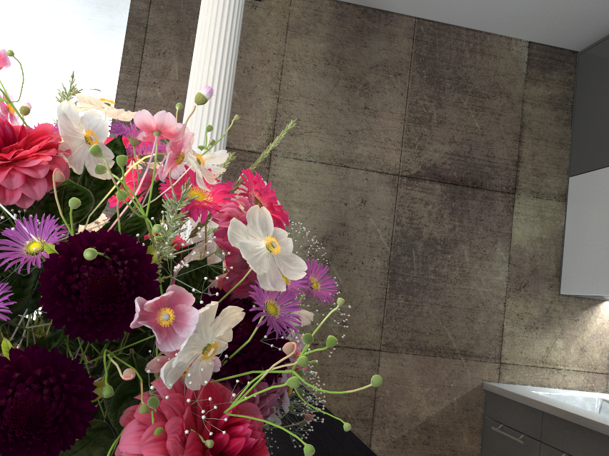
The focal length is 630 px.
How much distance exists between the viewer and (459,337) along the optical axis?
3.64 m

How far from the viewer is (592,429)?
266 centimetres

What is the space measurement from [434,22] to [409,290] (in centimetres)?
161

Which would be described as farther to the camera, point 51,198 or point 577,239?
point 577,239

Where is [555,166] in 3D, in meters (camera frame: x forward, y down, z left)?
(3.83, -0.38, -1.54)

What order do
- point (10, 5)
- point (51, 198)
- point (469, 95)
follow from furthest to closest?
point (10, 5)
point (469, 95)
point (51, 198)

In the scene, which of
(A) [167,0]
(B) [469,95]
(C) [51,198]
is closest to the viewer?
(C) [51,198]

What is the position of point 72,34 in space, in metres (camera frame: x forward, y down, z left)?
(4.78, -1.44, 1.72)

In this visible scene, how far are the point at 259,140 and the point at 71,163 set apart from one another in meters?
3.06

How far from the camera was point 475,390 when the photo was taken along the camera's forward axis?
11.9ft

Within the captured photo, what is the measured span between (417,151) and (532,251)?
3.05 feet

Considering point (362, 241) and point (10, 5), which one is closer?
point (362, 241)

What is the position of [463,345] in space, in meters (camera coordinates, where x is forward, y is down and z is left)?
(3.64, 0.68, -0.92)

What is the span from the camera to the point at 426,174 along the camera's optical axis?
3.68m

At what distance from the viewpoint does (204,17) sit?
2.28m

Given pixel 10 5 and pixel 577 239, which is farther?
pixel 10 5

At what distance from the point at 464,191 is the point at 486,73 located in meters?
0.74

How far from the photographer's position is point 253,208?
0.48 metres

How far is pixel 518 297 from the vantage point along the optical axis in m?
3.72

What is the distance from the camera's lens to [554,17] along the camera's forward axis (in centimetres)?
353

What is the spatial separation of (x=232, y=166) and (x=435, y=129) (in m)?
1.21

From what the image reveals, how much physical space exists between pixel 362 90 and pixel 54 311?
3.40m

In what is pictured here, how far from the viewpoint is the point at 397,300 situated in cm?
359
